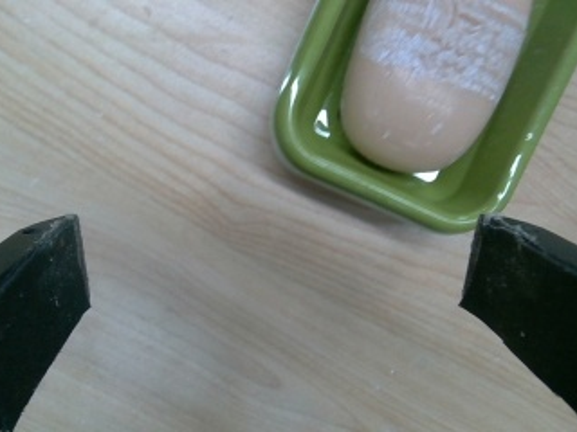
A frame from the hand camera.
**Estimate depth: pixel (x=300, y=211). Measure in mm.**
179

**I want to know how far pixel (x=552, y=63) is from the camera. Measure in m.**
0.159

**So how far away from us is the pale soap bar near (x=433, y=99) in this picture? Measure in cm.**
14.3

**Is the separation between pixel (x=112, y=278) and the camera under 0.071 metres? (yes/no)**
no

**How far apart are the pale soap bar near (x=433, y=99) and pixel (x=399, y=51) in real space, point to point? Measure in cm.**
2.1

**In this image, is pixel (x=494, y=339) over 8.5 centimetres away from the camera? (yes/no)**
yes

